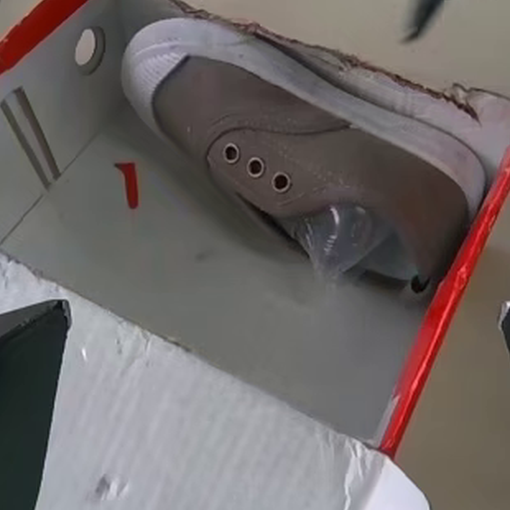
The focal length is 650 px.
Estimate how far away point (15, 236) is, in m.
0.300
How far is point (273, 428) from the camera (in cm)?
16.9
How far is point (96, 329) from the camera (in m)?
0.186
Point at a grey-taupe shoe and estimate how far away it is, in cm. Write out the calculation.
Location: (329, 165)
Opposite edges: (260, 211), (327, 80)
Size in pixels = √((327 − 260)² + (211 − 80)²) = 147 px
True size ≈ 5.9 cm
Distance = focal length × true size ÷ size in pixels = 650 × 5.9 ÷ 147 = 26.1 cm
